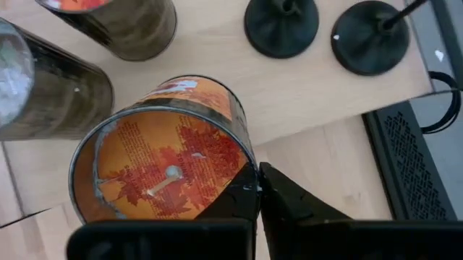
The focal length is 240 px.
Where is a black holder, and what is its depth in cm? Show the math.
Pixel: (280, 20)
Edge pixels: (244, 29), (317, 29)
Apparent span = 317 - 244 = 73 px
Physical span ≈ 6.6 cm
Distance from the camera = focal length · physical span / apparent span = 240 · 6.6 / 73 = 21.7 cm
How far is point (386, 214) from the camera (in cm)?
36.0
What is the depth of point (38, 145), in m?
0.223
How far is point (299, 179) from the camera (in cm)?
36.4
